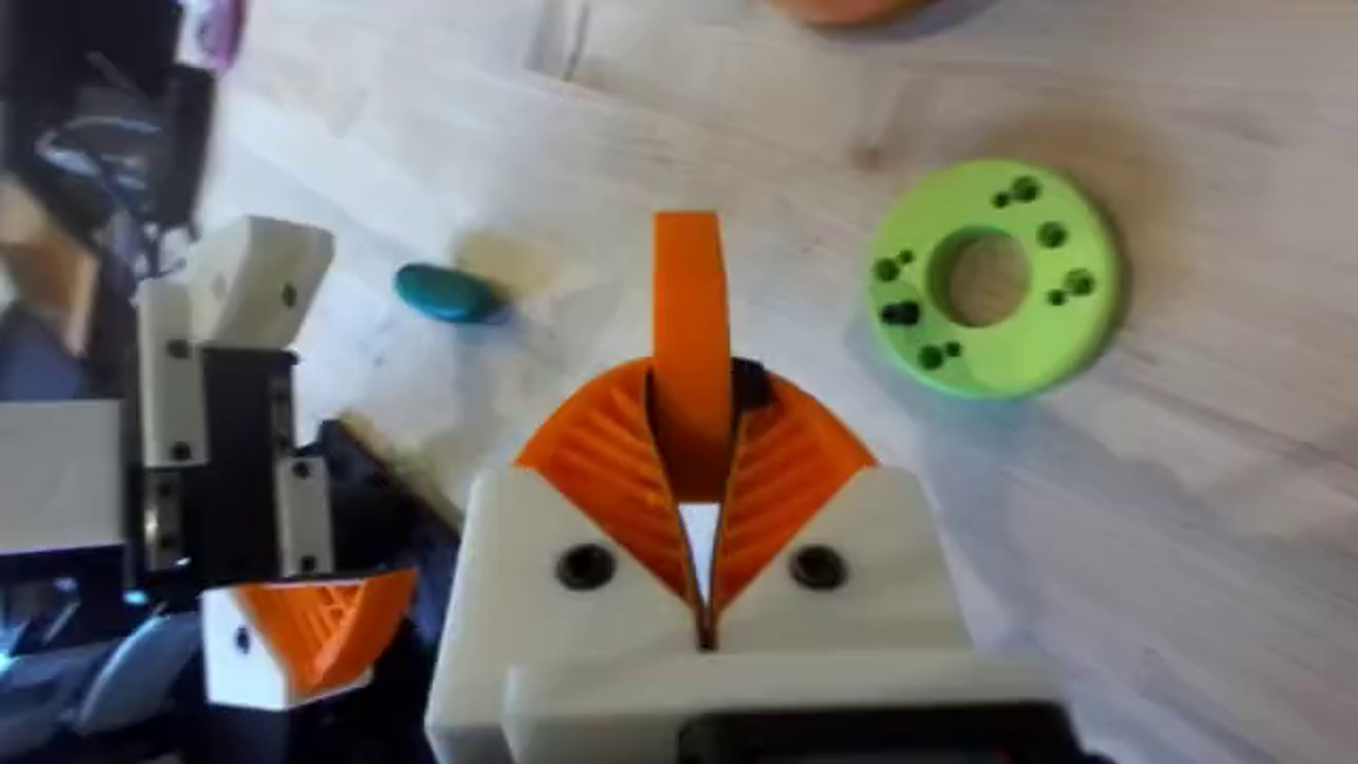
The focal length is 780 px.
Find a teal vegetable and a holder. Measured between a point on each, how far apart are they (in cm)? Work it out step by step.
Teal vegetable: at (448, 293), depth ≈ 46.3 cm
Holder: at (907, 230), depth ≈ 31.1 cm
Offset across the image ≈ 23.1 cm
Depth offset = 46.3 − 31.1 = 15.2 cm
Total distance = √(offset across the image² + depth offset²) = √(23.1² + 15.2²) = 27.7 cm
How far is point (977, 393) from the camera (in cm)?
28.6
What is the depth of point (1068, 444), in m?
0.290
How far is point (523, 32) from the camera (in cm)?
50.1
